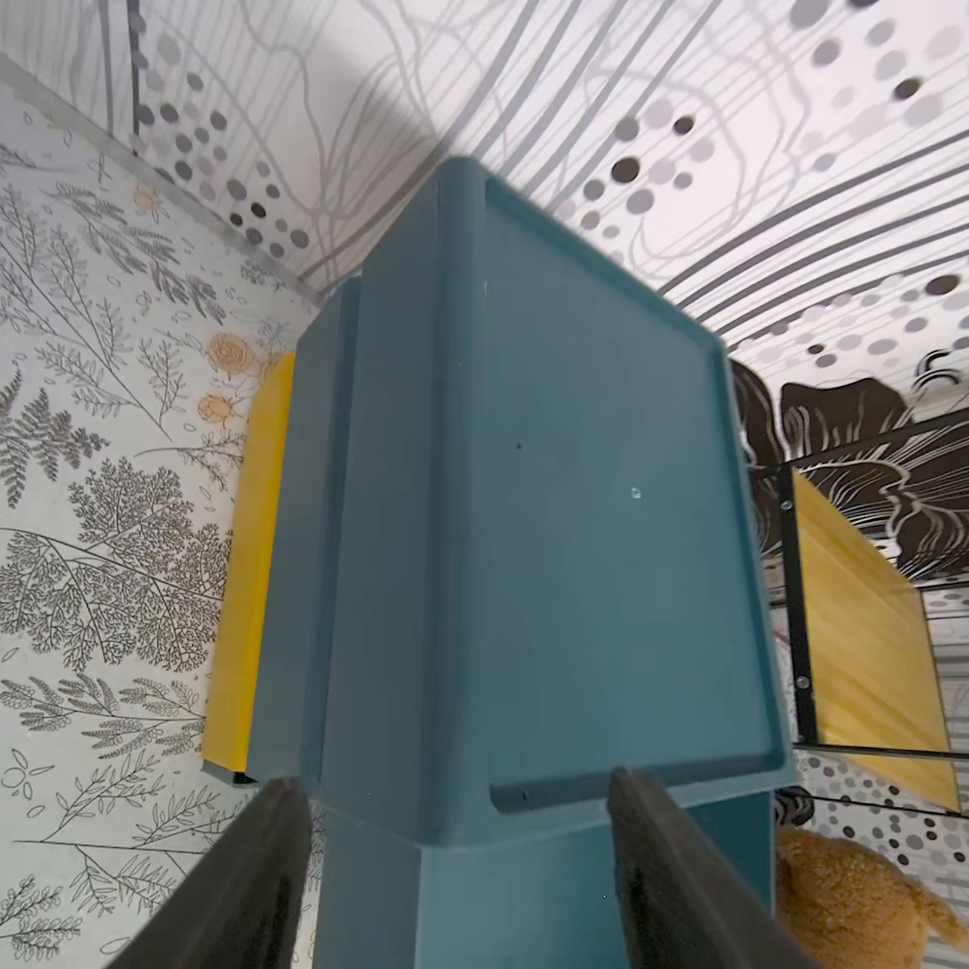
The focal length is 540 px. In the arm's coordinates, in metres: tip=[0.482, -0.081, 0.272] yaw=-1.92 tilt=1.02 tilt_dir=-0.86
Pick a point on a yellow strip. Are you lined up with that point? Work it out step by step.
Yellow strip: pixel (227, 728)
Spot straight below the gripper: (147, 741)
Gap right in the image: about 0.023 m
Gap up in the image: about 0.006 m
Image right, in the arm's axes = (cos(yaw), sin(yaw)) = (cos(-1.92), sin(-1.92)) = (-0.342, -0.940)
Image up, in the arm's axes = (-sin(yaw), cos(yaw)) = (0.940, -0.342)
Move = gap right * image right + gap up * image up = 0.023 * (-0.342, -0.940) + 0.006 * (0.940, -0.342) = (-0.002, -0.024) m
Target = tip + move = (0.482, -0.081) + (-0.002, -0.024) = (0.480, -0.105) m
Length of the move = sqrt((-0.002)^2 + (-0.024)^2) = 0.024 m
Lined up (within 0.02 m)? 0.024 >= 0.02, so no
